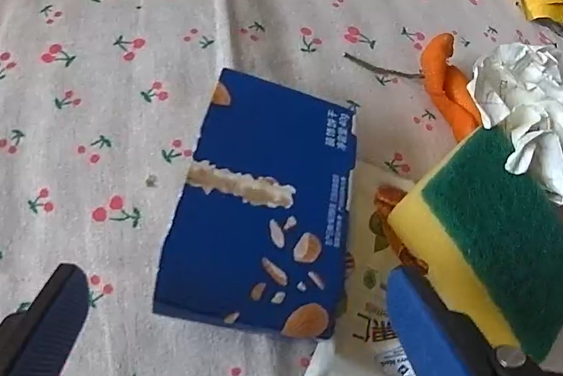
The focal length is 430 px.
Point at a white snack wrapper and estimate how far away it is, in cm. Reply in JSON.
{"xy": [359, 374], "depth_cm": 13.1}
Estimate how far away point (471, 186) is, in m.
0.137
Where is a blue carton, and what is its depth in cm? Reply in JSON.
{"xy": [255, 245], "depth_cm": 13.3}
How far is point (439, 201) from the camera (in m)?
0.132
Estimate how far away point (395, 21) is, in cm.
22.5
